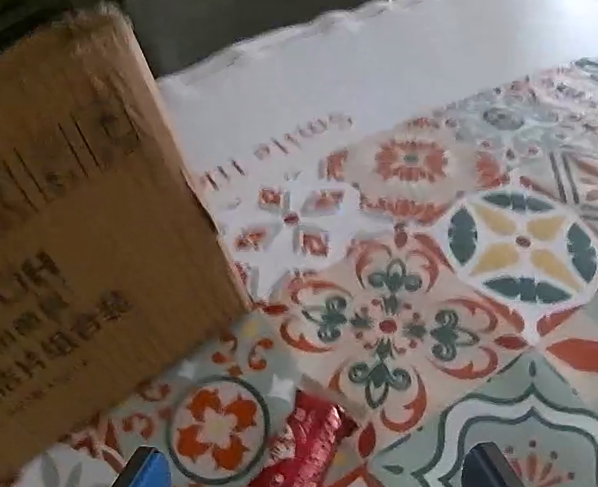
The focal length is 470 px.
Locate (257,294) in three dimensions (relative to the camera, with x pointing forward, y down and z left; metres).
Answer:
(0.245, 0.026, 0.022)

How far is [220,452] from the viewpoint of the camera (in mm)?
184

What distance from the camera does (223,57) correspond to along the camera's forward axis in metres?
0.518

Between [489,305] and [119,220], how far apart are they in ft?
0.545

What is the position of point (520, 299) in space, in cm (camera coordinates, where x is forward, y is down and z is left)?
(20.7, 2.4, -10.6)

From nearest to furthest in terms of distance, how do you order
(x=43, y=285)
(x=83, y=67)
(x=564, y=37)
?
(x=83, y=67) < (x=43, y=285) < (x=564, y=37)

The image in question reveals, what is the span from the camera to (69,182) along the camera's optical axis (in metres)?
0.147

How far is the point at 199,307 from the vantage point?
0.209 meters

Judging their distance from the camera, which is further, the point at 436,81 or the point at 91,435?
the point at 436,81

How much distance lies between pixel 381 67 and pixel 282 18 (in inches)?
9.29

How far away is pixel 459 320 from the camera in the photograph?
0.678 feet

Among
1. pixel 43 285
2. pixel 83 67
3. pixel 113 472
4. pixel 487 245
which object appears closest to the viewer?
pixel 83 67

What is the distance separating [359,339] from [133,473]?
0.136 metres

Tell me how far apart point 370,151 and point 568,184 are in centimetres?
13.4

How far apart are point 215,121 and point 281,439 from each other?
0.308 metres

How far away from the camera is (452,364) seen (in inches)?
7.54

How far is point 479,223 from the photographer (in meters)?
0.250

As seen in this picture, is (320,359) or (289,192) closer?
(320,359)

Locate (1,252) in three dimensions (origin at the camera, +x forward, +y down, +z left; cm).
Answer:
(14.2, -0.1, 10.4)

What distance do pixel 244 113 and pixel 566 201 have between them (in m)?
0.270

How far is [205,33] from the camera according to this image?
0.558 m

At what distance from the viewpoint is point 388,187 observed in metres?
0.286

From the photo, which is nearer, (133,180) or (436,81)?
(133,180)
